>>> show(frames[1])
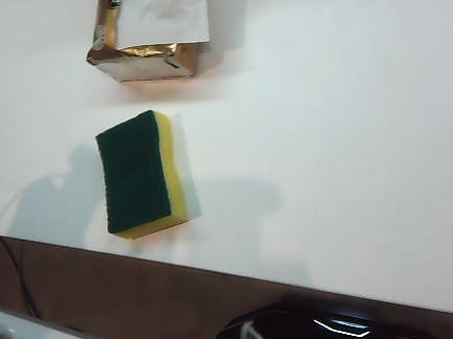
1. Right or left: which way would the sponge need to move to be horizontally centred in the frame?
right
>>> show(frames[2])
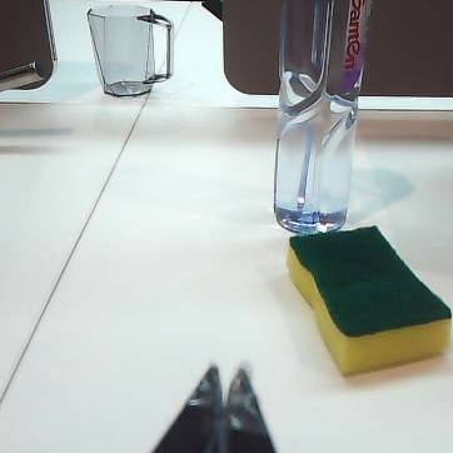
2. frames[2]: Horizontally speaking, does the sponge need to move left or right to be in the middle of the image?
left
